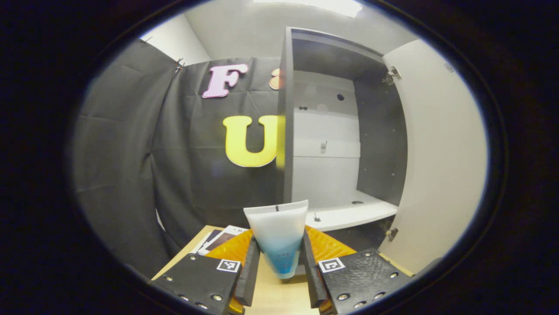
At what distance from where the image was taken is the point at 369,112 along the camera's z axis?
49.0 cm

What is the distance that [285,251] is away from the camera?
4.13 inches

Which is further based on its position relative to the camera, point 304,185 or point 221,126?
point 221,126

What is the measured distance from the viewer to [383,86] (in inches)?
13.92

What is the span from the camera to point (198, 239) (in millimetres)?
569

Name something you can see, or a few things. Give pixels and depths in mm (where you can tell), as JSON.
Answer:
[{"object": "wooden table", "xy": [270, 297]}, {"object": "cabinet", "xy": [325, 131], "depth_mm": 576}]

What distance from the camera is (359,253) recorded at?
61 mm

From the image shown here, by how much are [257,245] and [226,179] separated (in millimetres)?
706

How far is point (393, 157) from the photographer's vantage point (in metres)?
0.364

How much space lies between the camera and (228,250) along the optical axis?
85 millimetres

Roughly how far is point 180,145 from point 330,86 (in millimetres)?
946

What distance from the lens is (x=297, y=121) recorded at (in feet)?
1.859

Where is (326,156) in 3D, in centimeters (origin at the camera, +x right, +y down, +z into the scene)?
(20.5, -1.7, 57.6)

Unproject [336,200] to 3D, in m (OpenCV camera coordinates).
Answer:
(0.216, 0.172, 0.467)

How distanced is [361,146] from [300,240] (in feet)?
2.028

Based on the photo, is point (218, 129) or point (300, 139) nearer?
point (300, 139)

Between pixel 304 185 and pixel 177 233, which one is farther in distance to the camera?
pixel 177 233

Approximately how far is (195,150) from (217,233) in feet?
1.815
